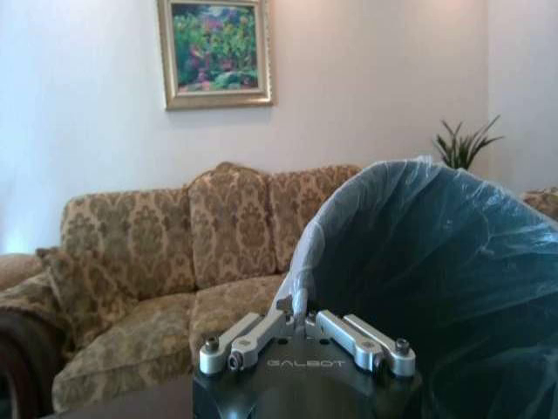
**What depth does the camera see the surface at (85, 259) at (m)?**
Approx. 1.47 meters

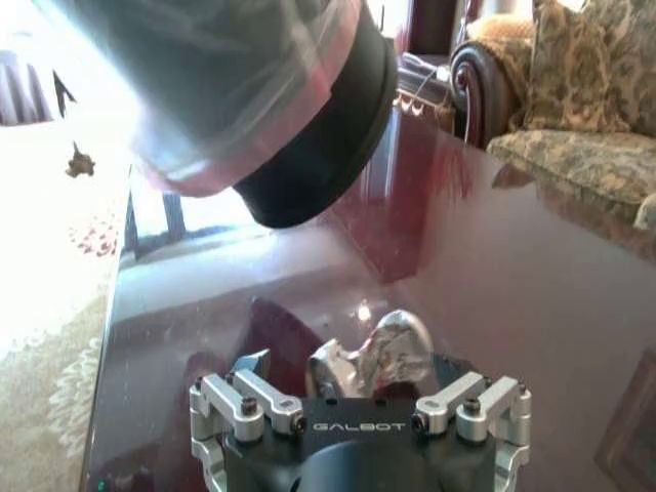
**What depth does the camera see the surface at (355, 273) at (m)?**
Approx. 0.47 meters

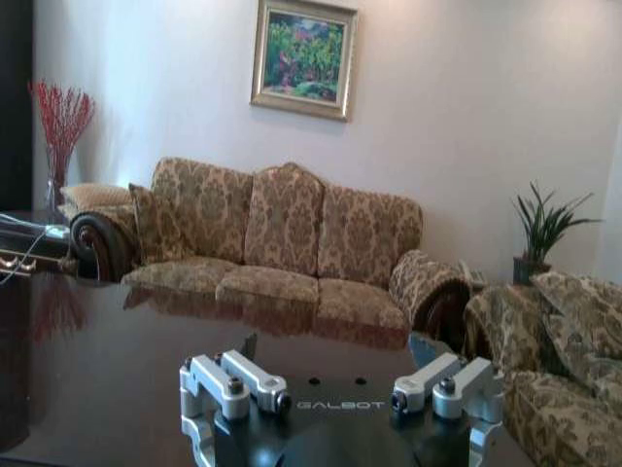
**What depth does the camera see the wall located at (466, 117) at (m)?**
Approx. 2.59 meters

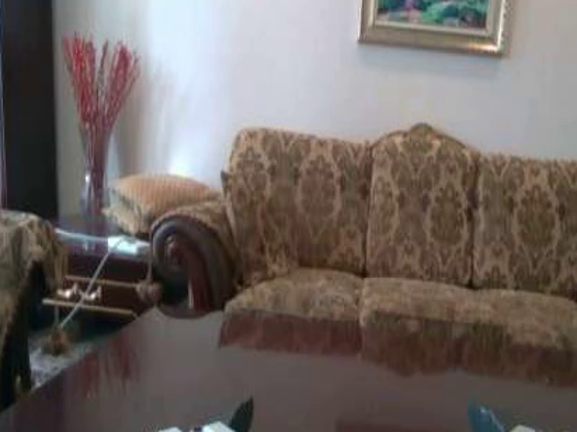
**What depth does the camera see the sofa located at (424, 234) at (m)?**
Approx. 2.27 meters

